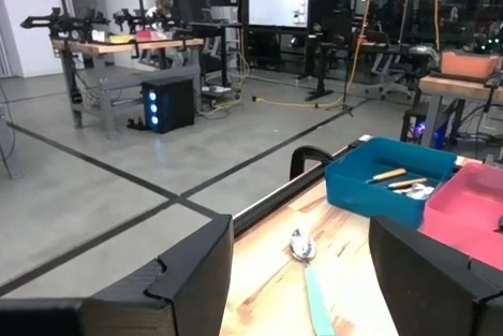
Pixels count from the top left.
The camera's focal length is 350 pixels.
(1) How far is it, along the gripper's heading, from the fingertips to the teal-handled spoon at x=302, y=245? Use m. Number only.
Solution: 0.344
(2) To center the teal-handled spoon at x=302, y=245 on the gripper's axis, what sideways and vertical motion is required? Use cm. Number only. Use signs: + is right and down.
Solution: (3.7, 22.2)
